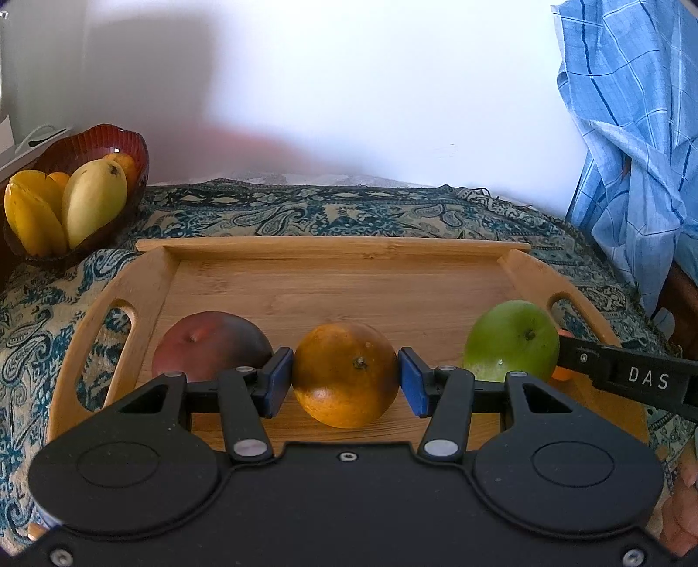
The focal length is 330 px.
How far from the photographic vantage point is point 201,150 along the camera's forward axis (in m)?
0.477

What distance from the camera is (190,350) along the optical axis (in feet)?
0.443

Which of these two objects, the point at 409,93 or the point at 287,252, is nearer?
the point at 287,252

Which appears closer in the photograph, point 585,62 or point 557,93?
point 585,62

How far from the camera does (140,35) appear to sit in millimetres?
334

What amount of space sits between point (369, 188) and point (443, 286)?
10.22 inches

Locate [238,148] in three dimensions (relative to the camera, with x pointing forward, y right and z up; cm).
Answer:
(48.6, -17.9, 20.9)

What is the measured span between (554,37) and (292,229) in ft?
1.874

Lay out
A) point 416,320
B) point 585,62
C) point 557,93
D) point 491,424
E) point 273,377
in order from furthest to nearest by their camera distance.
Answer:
point 557,93, point 585,62, point 416,320, point 491,424, point 273,377

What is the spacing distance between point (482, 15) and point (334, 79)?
27.7 cm

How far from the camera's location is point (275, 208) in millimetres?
376

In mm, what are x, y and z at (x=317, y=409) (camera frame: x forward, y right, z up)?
(130, -13, -57)

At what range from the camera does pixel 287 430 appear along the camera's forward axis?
0.512ft

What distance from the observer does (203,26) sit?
354 millimetres

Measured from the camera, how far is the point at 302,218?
1.178 feet

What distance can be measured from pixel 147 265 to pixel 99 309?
6.5cm

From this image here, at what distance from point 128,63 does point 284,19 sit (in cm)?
26.9

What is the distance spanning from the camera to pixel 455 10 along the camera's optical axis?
0.367 metres

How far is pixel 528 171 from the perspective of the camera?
54.8 cm

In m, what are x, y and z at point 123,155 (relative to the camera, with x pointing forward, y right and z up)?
(0.315, -0.279, 0.150)

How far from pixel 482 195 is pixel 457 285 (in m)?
0.260

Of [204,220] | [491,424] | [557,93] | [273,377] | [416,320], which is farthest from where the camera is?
[557,93]

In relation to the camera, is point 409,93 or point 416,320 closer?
point 416,320
